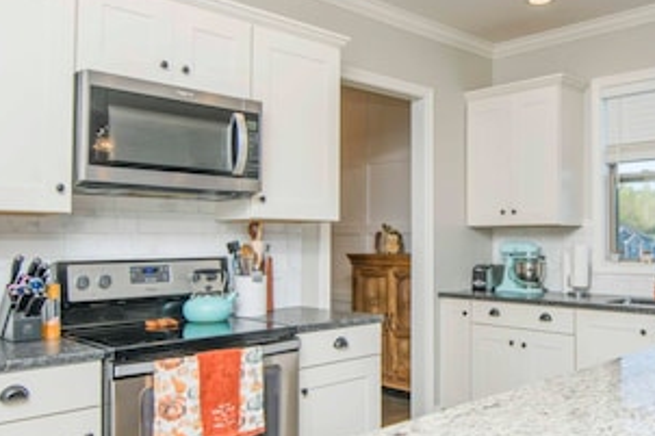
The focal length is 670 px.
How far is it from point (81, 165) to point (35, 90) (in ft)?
0.99

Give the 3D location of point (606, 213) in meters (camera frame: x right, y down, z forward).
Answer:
(1.79, -0.03, 4.15)

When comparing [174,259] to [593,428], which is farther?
[174,259]

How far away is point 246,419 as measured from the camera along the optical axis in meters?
2.56

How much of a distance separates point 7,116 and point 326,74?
1.48 metres

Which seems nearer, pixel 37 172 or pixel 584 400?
pixel 584 400

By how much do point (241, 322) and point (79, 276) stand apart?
0.69 meters

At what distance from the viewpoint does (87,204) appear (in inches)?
117

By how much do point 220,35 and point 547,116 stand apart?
2137 millimetres

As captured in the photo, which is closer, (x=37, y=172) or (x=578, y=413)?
(x=578, y=413)

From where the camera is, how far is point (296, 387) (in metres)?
2.83

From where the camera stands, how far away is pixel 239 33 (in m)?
3.09

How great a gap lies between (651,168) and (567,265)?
0.80m

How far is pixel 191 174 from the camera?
2891 mm

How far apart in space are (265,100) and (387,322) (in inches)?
99.7

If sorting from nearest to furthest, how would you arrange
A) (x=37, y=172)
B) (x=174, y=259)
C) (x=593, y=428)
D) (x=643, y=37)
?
(x=593, y=428) < (x=37, y=172) < (x=174, y=259) < (x=643, y=37)

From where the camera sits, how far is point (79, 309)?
2.82m

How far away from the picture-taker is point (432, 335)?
4337mm

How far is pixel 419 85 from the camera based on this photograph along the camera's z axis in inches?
171

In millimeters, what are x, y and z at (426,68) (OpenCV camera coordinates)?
(661, -981, 4395)

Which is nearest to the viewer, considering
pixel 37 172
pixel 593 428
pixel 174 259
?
pixel 593 428

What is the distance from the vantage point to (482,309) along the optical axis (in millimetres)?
4144

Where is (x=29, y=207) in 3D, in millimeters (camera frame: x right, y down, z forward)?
(-1030, -37, 2510)
